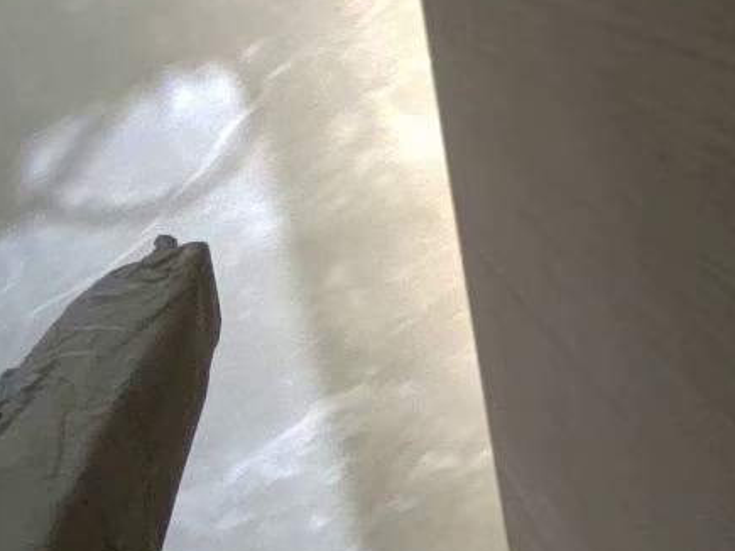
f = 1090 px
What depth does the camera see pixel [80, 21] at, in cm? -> 54.0cm.
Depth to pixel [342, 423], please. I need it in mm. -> 623mm.
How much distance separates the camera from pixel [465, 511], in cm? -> 64.8cm.
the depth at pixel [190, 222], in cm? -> 57.8cm.
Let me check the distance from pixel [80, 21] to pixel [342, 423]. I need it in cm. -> 24.7cm.
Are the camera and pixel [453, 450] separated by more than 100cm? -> No.
